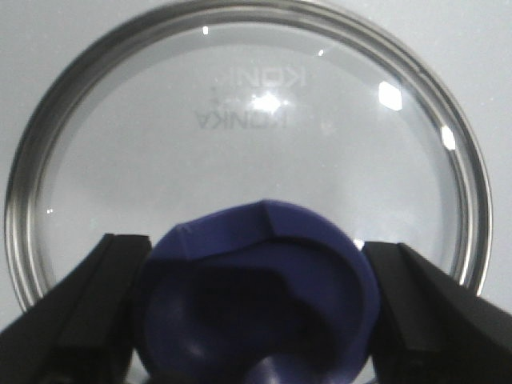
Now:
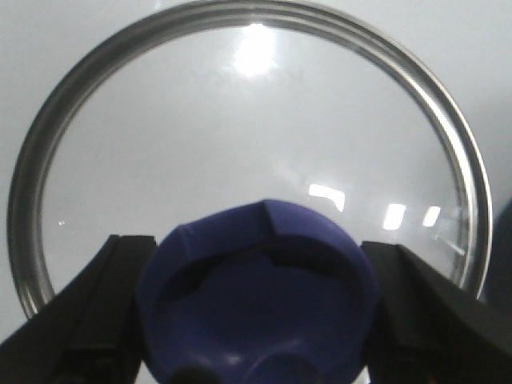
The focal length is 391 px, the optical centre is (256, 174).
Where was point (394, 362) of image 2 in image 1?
on the gripper
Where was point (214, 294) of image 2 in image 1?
moved
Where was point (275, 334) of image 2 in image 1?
moved
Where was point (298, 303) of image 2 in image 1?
moved
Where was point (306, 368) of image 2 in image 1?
on the gripper
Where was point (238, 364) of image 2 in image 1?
moved
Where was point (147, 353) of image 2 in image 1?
on the gripper
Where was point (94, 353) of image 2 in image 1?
on the gripper
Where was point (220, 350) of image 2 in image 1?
moved
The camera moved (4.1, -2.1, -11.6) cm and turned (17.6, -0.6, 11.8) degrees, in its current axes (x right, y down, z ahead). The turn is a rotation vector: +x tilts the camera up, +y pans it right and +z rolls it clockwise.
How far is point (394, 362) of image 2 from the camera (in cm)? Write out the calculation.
In image 1: it moves with the camera, so can't triangulate
Depth by eye ≈ 7.7 cm
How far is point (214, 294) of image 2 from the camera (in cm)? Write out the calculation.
In image 1: it moved, so can't triangulate
Depth by eye ≈ 8.4 cm
